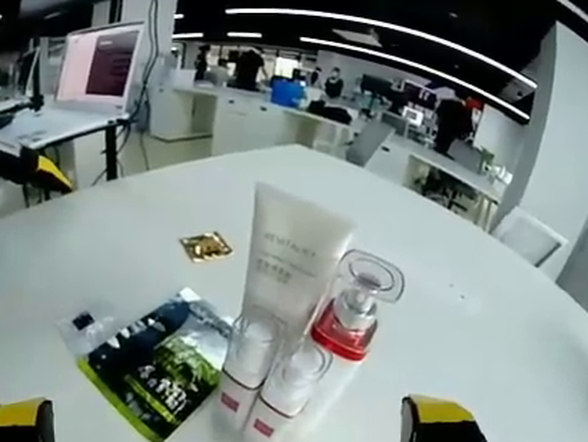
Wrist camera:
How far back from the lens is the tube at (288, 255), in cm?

17.3 cm

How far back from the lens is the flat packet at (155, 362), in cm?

23.6 cm

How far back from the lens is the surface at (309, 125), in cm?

284.3 cm

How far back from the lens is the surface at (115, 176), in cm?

79.3 cm

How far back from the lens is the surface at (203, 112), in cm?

350.2 cm

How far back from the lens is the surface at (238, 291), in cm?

36.5 cm

